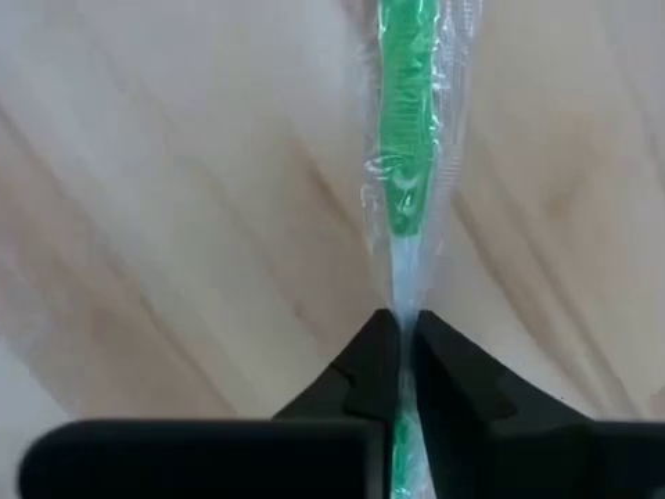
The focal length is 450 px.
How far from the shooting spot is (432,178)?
0.103 metres

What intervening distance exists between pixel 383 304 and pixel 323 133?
0.141 feet

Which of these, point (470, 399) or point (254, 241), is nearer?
point (470, 399)

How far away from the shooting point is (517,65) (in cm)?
9.9

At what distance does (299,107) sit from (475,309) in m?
0.064

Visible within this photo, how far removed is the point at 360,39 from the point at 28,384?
11.4 cm

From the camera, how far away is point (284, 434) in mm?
35

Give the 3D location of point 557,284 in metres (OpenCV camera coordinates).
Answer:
(0.057, 0.009, 0.109)

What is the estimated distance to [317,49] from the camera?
9.9 cm

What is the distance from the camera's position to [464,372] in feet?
0.231

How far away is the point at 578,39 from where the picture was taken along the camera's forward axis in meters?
0.098

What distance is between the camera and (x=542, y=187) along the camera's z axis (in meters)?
0.105

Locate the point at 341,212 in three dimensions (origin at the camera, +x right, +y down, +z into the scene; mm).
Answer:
(2, -9, 105)

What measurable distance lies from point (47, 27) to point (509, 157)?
0.105 meters

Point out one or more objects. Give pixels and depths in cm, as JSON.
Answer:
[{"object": "green wrapped toothbrush", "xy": [406, 167], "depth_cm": 10.0}]

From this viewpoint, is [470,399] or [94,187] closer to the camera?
[470,399]

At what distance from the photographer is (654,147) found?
0.337ft
